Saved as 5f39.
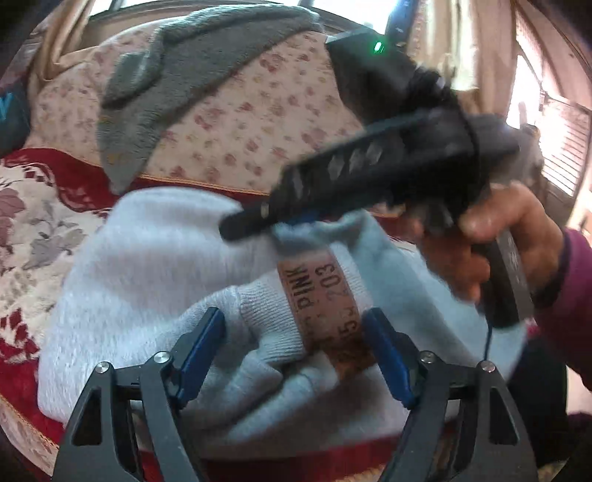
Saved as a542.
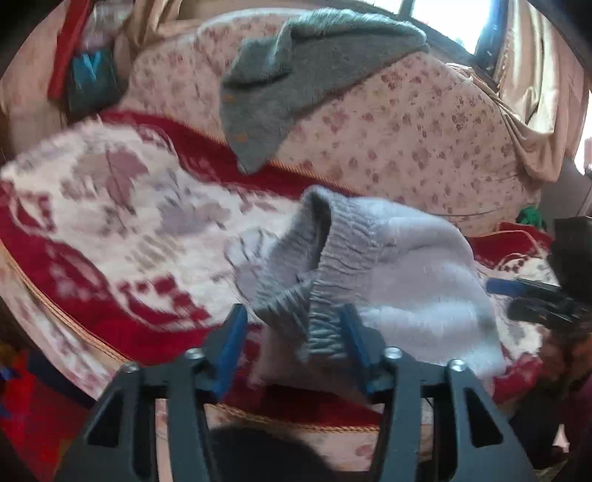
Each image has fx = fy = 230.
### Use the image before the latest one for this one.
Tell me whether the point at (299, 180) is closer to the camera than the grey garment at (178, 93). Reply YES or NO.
YES

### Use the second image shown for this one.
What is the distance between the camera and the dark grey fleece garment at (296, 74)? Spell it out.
forty-four centimetres

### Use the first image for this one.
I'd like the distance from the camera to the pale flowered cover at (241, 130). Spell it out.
forty-five centimetres

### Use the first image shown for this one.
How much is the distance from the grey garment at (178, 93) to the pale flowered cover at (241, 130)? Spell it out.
eighteen centimetres

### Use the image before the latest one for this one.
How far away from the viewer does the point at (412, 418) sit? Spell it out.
five centimetres

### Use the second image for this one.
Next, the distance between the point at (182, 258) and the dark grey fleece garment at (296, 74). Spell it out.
forty-nine centimetres

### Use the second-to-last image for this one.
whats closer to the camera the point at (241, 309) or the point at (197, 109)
the point at (241, 309)

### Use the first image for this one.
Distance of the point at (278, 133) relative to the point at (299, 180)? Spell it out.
forty-six centimetres

